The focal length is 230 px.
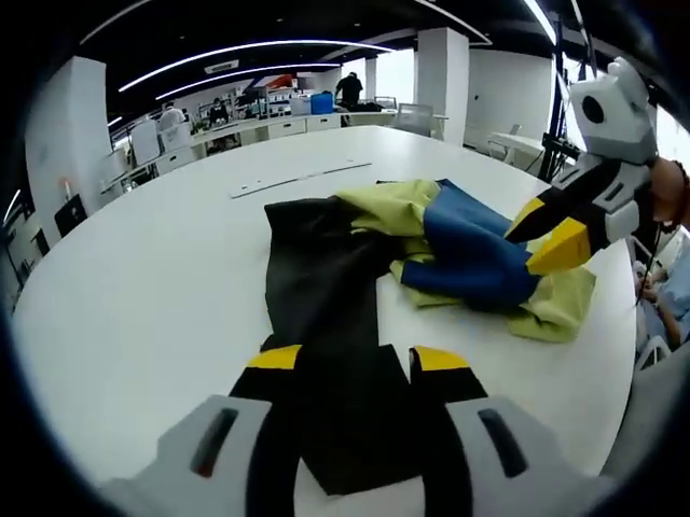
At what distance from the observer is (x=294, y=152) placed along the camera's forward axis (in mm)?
577

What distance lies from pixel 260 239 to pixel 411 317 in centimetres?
18.2

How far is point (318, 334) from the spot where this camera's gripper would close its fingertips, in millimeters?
29

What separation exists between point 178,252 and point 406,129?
2.897 meters

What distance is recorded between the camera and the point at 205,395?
0.105m

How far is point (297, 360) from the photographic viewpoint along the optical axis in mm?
94

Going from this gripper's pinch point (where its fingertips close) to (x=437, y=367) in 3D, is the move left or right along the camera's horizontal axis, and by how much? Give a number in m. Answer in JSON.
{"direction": "right", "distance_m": 0.039}

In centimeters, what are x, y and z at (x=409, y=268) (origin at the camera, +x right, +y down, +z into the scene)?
(4.3, 1.2, 17.8)

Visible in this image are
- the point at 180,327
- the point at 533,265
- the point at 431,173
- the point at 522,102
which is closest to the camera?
the point at 533,265

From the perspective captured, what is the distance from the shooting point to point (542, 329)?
0.423ft

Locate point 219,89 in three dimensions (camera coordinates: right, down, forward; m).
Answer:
(-3.790, -4.562, 4.248)

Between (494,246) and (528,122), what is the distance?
4.903 metres

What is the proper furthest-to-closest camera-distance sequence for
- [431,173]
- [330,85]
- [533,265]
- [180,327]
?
[330,85] > [431,173] > [180,327] > [533,265]

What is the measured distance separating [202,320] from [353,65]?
7.500 m

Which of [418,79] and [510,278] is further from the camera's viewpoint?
[418,79]

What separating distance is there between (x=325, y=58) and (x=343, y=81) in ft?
8.601

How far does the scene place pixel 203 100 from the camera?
13.646 feet

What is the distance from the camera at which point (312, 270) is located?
185mm

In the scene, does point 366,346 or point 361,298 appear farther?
point 361,298

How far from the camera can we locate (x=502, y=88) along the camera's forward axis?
9.604 ft

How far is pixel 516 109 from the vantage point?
291.8 centimetres

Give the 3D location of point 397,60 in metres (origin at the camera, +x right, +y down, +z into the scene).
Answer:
(1.063, -4.859, 4.132)

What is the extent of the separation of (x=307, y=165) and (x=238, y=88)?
6.814m

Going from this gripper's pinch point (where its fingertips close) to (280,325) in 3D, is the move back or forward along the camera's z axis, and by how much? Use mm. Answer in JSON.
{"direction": "forward", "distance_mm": 21}

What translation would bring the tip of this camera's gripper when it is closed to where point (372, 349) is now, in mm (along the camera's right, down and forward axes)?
(14, 11, 11)

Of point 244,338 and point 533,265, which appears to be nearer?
point 533,265

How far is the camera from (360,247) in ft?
0.648
